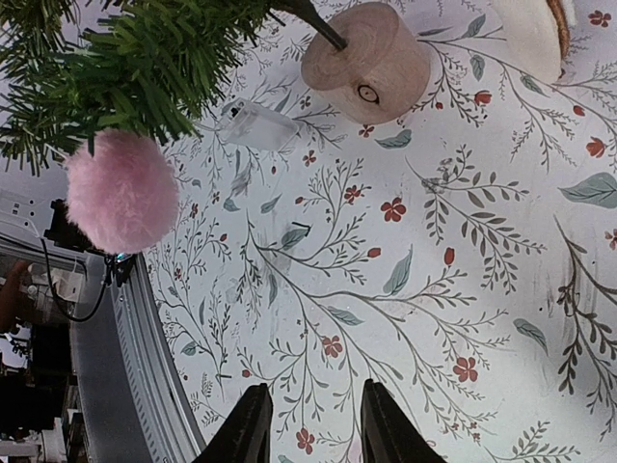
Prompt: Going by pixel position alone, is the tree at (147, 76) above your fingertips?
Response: Yes.

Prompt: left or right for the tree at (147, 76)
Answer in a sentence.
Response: In the photo, the tree at (147, 76) is found to the left of the gripper.

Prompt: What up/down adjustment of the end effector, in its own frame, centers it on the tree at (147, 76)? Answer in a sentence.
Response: In the gripper's frame, the vertical correction needed to align with the tree at (147, 76) is 9.2 cm up.

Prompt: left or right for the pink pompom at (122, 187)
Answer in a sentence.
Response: In the photo, the pink pompom at (122, 187) is found to the left of the gripper.

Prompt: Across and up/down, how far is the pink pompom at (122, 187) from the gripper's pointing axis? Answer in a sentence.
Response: The alignment correction needed for the pink pompom at (122, 187) in gripper coordinates is 7.1 cm left and 5.5 cm up.

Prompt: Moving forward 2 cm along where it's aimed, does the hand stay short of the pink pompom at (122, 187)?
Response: Yes

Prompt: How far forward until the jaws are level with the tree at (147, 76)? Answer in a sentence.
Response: For the fingertips to be even with the tree at (147, 76), the arm must advance 1.9 cm.

